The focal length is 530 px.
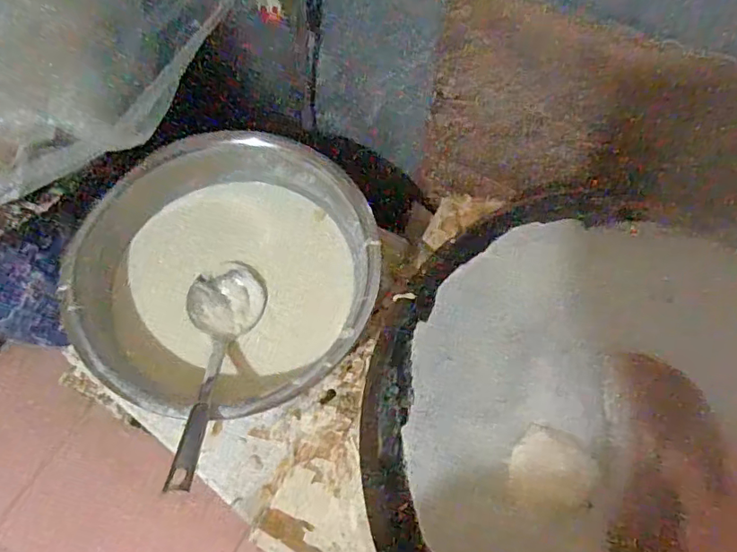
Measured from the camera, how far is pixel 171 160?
0.727 meters

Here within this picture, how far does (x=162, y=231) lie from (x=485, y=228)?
455mm

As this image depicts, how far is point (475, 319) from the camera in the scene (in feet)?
1.678

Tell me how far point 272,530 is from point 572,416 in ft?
1.331

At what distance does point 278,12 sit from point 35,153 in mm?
339

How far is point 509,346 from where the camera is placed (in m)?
0.501

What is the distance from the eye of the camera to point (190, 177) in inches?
29.52

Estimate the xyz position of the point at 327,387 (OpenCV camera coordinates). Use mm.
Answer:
(-57, 156, 747)

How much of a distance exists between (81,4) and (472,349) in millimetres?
560

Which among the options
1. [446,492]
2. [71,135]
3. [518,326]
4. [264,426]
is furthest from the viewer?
[264,426]

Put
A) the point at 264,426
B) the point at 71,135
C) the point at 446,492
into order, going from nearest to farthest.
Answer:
the point at 446,492 → the point at 71,135 → the point at 264,426

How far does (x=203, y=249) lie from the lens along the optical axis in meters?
0.787

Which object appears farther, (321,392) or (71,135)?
(321,392)

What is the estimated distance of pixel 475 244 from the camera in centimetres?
54.0

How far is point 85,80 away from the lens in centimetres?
62.9

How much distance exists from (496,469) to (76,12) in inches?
25.23

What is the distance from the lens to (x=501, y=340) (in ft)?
1.652

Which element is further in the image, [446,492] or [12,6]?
[12,6]

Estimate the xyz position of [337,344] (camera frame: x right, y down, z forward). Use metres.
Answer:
(-0.038, 0.085, 0.659)

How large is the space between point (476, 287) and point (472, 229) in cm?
6.4

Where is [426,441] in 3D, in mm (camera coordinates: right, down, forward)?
(50, 144, 464)

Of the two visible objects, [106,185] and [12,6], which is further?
[106,185]

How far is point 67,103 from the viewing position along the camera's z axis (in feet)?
2.040
